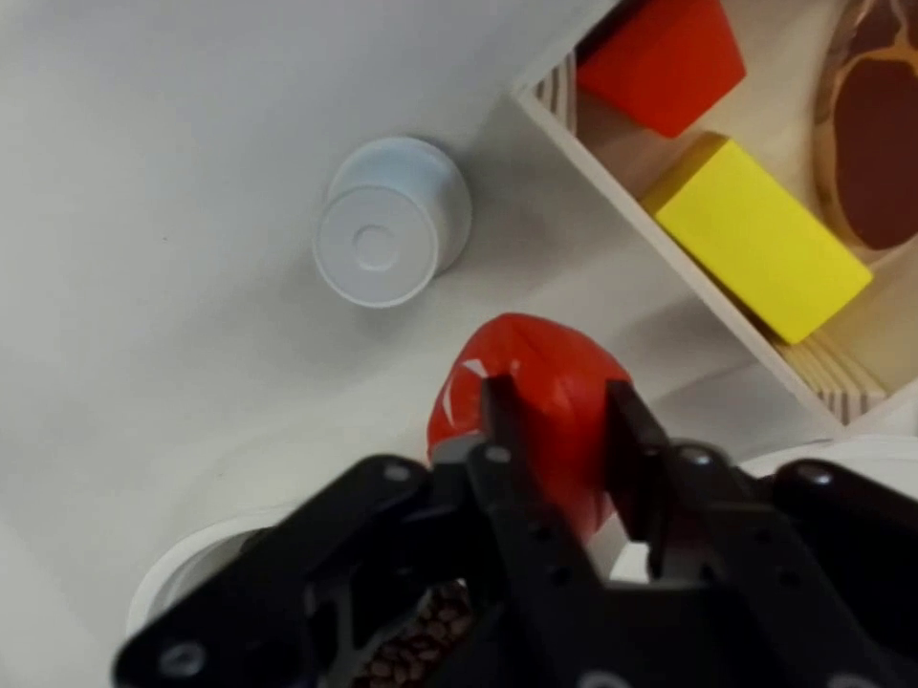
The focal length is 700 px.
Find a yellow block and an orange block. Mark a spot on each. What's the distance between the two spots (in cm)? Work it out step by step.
Yellow block: at (754, 237), depth: about 19.4 cm
Orange block: at (665, 68), depth: about 17.8 cm
Difference across the image: about 5.0 cm
Depth difference = 19.4 - 17.8 = 1.6 cm
Distance = sqrt(difference across the image^2 + depth difference^2) = sqrt(5.0^2 + 1.6^2) = 5.2 cm
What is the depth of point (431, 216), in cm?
19.5
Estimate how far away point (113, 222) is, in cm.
26.0
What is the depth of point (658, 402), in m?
0.257
